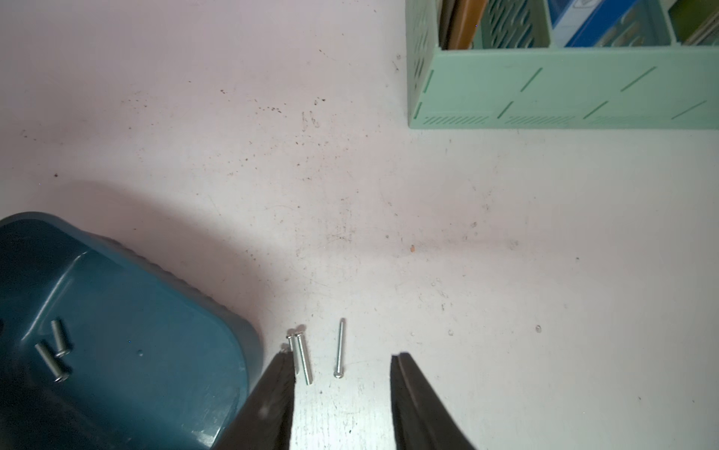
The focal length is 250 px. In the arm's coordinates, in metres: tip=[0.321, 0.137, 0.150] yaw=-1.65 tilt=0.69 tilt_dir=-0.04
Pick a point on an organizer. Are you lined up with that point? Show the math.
Organizer: pixel (513, 83)
Spot straight below the gripper: (353, 320)
Offset right in the image: about 0.130 m
Offset up in the image: about 0.180 m
Image right, in the arm's axes = (cos(yaw), sin(yaw)) = (cos(-1.65), sin(-1.65)) = (-0.079, -0.997)
Image up, in the arm's axes = (-sin(yaw), cos(yaw)) = (0.997, -0.079)
Move = offset right * image right + offset up * image up = 0.130 * (-0.079, -0.997) + 0.180 * (0.997, -0.079) = (0.169, -0.144) m
Target = tip + move = (0.321, 0.137) + (0.169, -0.144) = (0.490, -0.007) m
Length of the move = sqrt(0.169^2 + (-0.144)^2) = 0.222 m
Lined up (within 0.02 m)? 0.222 >= 0.02, so no
